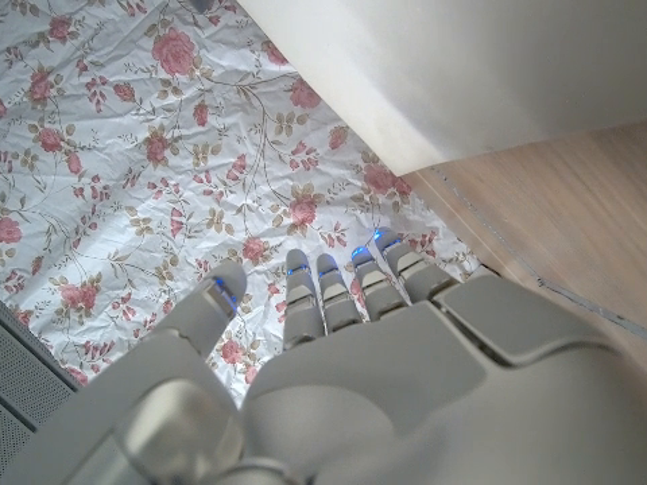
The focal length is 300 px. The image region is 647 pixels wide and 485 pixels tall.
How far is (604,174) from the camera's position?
115 mm

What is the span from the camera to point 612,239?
0.474 feet

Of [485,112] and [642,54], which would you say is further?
[485,112]

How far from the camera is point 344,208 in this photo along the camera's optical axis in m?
0.581

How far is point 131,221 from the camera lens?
662mm

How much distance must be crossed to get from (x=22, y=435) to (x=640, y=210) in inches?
66.41

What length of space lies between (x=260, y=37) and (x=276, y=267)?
1.332ft

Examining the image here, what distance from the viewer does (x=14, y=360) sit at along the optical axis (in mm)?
1253

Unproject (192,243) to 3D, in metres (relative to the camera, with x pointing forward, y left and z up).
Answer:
(0.643, 0.272, -0.002)

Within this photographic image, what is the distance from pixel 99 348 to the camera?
0.690 m

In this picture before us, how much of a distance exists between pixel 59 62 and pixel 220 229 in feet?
1.495

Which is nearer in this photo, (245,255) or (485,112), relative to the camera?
(485,112)

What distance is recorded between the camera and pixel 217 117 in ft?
2.012

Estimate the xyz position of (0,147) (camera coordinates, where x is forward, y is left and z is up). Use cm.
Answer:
(69.4, 69.8, 18.8)

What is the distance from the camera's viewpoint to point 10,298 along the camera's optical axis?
736 millimetres

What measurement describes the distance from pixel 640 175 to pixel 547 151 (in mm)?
39

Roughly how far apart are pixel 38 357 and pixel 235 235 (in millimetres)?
1309

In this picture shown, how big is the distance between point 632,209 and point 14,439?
1.689 metres

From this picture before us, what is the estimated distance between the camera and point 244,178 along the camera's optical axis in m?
0.606

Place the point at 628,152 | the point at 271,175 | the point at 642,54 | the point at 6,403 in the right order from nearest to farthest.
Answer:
1. the point at 642,54
2. the point at 628,152
3. the point at 271,175
4. the point at 6,403

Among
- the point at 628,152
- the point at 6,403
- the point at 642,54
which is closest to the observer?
the point at 642,54

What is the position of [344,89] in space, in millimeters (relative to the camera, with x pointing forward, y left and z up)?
(300, -21, 138)

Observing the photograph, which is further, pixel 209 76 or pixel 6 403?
pixel 6 403
